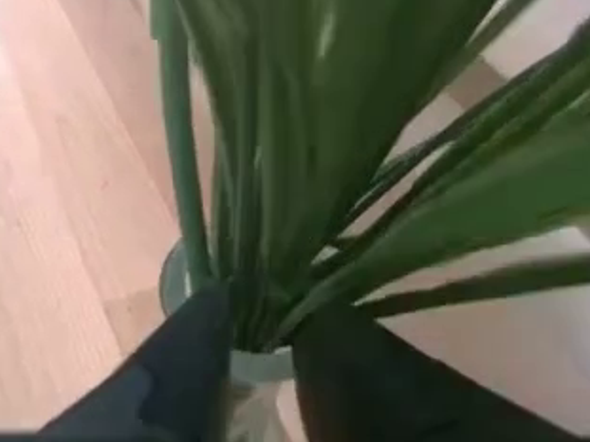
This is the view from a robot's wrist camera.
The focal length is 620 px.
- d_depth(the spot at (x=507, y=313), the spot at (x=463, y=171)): 20.9 cm
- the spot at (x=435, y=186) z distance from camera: 10.4 cm
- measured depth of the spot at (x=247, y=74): 9.3 cm
